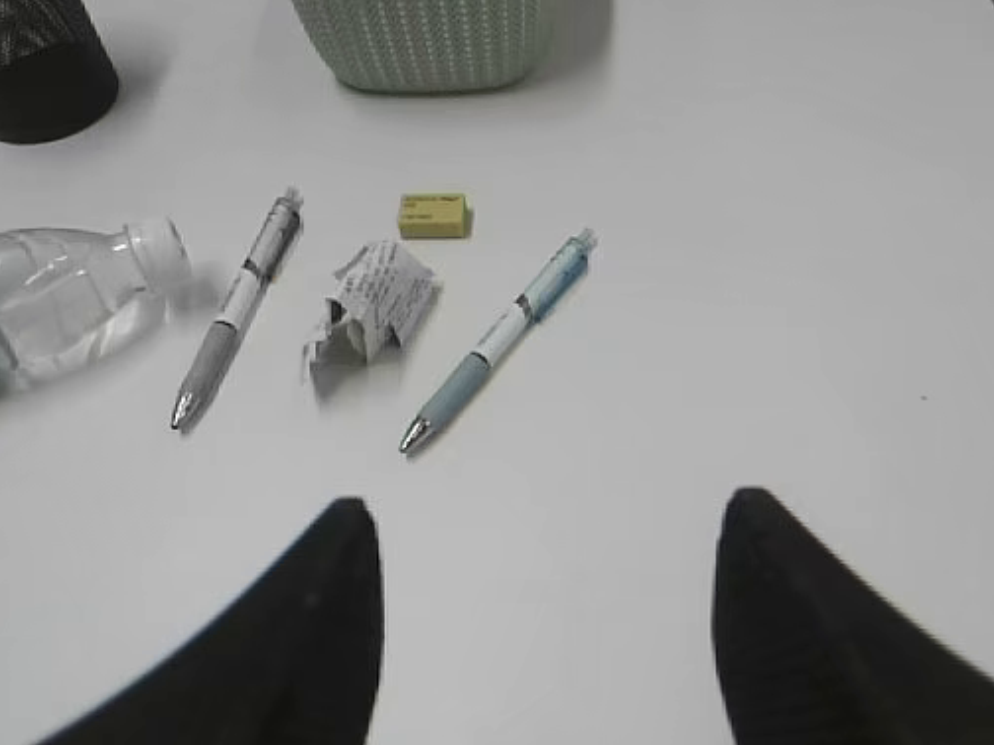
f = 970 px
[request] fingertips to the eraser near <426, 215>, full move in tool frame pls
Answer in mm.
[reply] Left 53 mm; down 54 mm; forward 357 mm.
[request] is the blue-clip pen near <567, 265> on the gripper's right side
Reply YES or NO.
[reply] YES.
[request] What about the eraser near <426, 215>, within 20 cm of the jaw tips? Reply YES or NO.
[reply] NO.
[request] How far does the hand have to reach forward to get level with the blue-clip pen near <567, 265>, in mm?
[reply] ~326 mm.
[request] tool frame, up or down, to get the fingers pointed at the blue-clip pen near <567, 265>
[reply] Down.
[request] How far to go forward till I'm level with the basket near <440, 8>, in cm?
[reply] ~41.5 cm.
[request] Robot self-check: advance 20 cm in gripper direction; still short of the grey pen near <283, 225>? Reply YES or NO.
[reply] YES.
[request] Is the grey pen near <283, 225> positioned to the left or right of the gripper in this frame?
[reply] Left.
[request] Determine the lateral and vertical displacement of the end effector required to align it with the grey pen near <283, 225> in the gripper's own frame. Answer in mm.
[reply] Left 123 mm; down 60 mm.
